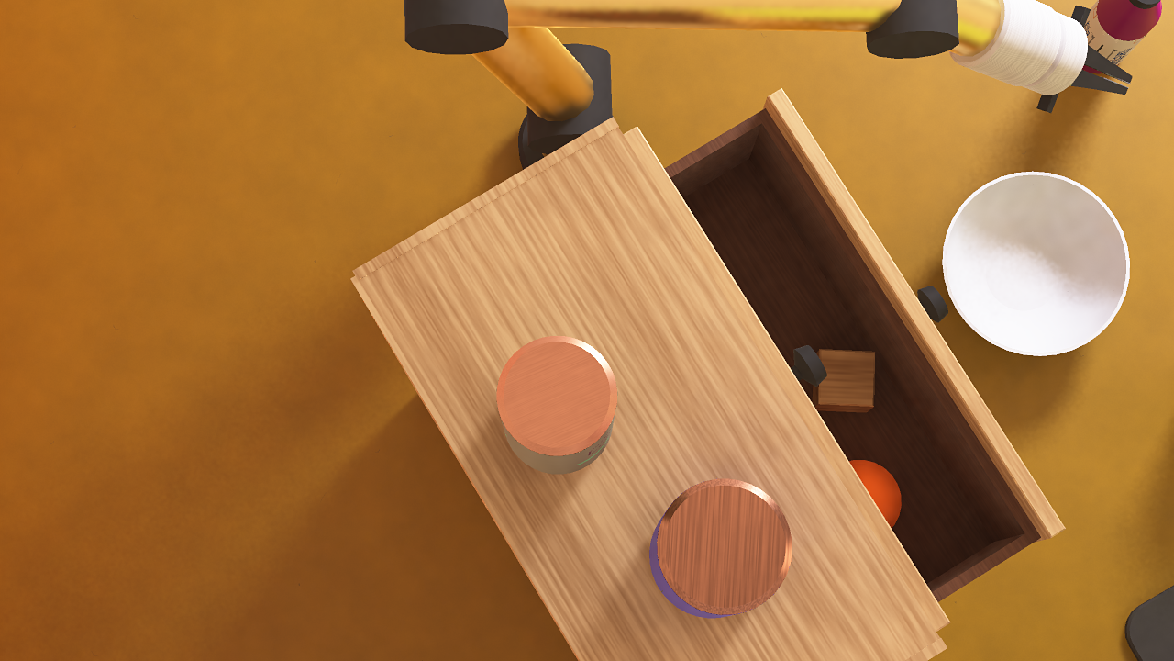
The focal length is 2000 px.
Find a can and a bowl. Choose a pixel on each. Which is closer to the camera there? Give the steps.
Can: pixel (721, 549), depth ~ 108.5 cm
Bowl: pixel (1035, 263), depth ~ 179.4 cm
Compare the depths: 108.5 < 179.4
Closer: can
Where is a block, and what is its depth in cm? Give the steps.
Location: (846, 381)
Edge pixels: (842, 411), (845, 350)
Span in the image = sqrt((845 - 842)**2 + (411 - 350)**2) = 61 px
Actual span ~ 4.5 cm
Depth = focal length * actual span / span in the image = 2000 * 4.5 / 61 = 147.5 cm
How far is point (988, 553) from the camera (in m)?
1.400
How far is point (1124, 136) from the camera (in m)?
1.817
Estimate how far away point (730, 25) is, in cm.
143.7
